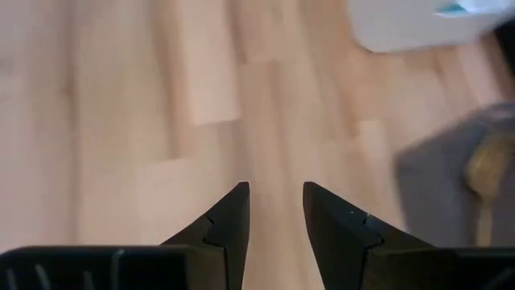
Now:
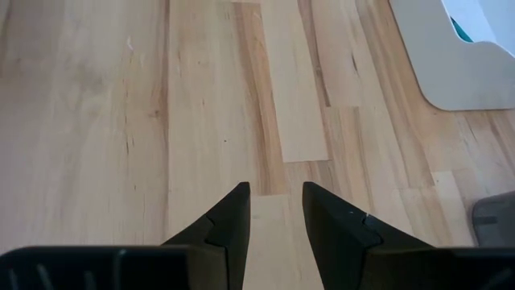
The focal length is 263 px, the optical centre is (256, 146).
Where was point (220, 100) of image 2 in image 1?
[129, 70]
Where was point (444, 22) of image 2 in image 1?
out of view
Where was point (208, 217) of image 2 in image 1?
on the gripper
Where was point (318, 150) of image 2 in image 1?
[229, 110]
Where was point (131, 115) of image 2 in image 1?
[41, 95]
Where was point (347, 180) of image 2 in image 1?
[260, 139]
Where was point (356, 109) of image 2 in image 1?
[276, 62]
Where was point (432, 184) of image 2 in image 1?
[355, 135]
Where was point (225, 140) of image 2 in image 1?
[134, 110]
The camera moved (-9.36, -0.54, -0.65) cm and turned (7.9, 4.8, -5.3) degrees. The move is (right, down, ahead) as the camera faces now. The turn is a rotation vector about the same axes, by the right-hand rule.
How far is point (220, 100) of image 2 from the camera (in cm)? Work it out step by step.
Match in image 1: (129, 70)
Lens distortion: small
Corrected for the turn = (129, 70) rotated by (-7.9, -4.8, 5.3) degrees = (112, 93)
Disparity in x = 112 - 220 = -108 px
Pixels from centre = 112 - 256 = -144 px
Depth = (focal length * move right - pixels from centre * move ahead) / disparity = (263 * (-9.36) - (-144) * (-0.65)) / (-108) = (-2461.68 - 93.6) / (-108) = -2555.28 / (-108) = 23.7 cm
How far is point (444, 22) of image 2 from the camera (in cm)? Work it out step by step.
Match in image 1: out of view, so can't triangulate
Depth by eye: about 22.9 cm
